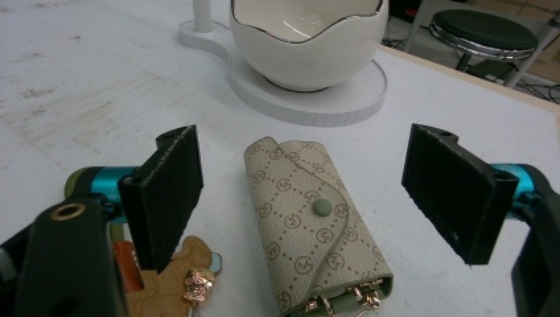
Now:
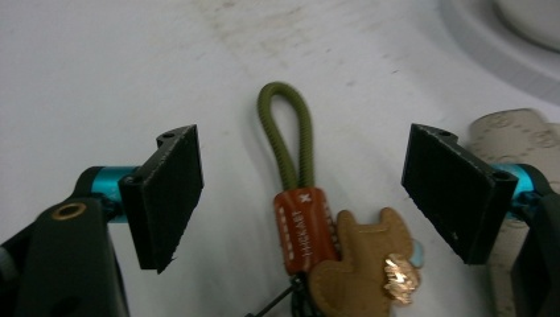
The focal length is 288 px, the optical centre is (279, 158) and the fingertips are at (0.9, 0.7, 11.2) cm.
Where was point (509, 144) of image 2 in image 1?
[259, 163]
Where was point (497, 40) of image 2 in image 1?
[262, 93]
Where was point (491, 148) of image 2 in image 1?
[251, 169]
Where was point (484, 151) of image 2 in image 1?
[249, 172]
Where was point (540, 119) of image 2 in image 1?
[275, 141]
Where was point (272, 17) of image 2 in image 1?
[84, 114]
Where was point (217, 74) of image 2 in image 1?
[28, 176]
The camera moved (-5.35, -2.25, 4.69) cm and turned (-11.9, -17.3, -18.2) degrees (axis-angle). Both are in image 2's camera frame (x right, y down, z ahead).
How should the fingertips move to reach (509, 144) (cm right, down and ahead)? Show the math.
In image 1: (259, 163)
Lens distortion: small
Without the rotation = (259, 163) rotated by (11.9, 17.3, 18.2) degrees = (356, 110)
Disparity in x = 356 - 509 = -153 px
Pixels from centre = 356 - 279 = 77 px
Depth = (focal length * move right - pixels from centre * move ahead) / disparity = (288 * (-5.35) - 77 * 4.69) / (-153) = (-1540.8 - 361.13) / (-153) = -1901.93 / (-153) = 12.4 cm
Right of the camera = (x - centre x) * depth / focal length = (509 - 279) * 12.4 / 288 = 9.9 cm
Down from the camera = (y - centre y) * depth / focal length = (144 - 158) * 12.4 / 288 = -0.6 cm
Offset = (right, down, depth) - fingertips = (9.9, -0.6, 12.4) - (0.9, 0.7, 11.2) = (9.0, -1.3, 1.2) cm
Would the fingertips close on that exact spot? no
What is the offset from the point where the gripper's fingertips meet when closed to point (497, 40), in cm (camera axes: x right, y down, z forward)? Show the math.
In image 1: (262, 93)
Lens distortion: small
Without the rotation = (262, 93) rotated by (11.9, 17.3, 18.2) degrees = (386, 35)
Disparity in x = 386 - 497 = -111 px
Pixels from centre = 386 - 279 = 107 px
Depth = (focal length * move right - pixels from centre * move ahead) / disparity = (288 * (-5.35) - 107 * 4.69) / (-111) = (-1540.8 - 501.83) / (-111) = -2042.63 / (-111) = 18.4 cm
Right of the camera ≈ 14.1 cm
Down from the camera ≈ -7.6 cm
Offset = (right, down, depth) - fingertips = (14.1, -7.6, 18.4) - (0.9, 0.7, 11.2) = (13.2, -8.3, 7.2) cm
Would the fingertips close on that exact spot? no
